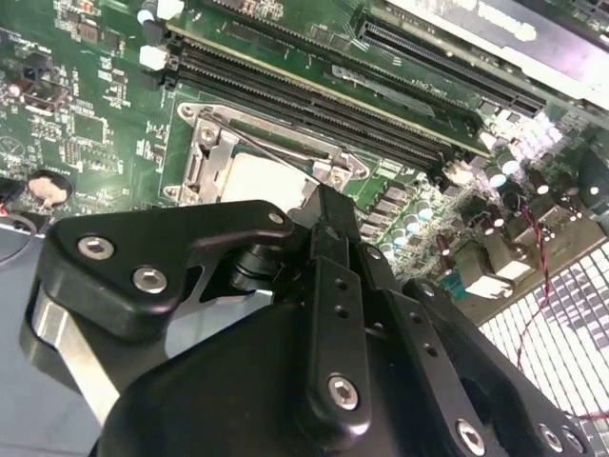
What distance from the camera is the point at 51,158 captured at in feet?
0.678

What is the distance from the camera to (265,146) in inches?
7.49

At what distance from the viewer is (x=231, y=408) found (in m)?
0.061

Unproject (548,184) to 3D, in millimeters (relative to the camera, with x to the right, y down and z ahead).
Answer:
(138, -23, 210)

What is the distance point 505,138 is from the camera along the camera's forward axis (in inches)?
7.47

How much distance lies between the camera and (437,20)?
8.7cm

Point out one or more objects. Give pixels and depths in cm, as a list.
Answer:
- cpu (252, 180): 20.4 cm

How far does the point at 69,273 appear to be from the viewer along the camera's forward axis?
67mm

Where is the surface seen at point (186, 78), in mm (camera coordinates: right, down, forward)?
(-52, -66, 167)

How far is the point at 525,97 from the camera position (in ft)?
0.534

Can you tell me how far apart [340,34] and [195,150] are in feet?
0.293

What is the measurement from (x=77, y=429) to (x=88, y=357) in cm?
16.1

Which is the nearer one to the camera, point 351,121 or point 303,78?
point 303,78

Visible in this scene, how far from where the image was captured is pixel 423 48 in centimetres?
15.1

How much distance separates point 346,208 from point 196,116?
0.294ft

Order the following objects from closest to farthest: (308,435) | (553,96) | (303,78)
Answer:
(308,435), (553,96), (303,78)

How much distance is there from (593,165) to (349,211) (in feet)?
0.473

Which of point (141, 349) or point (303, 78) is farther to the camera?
point (303, 78)
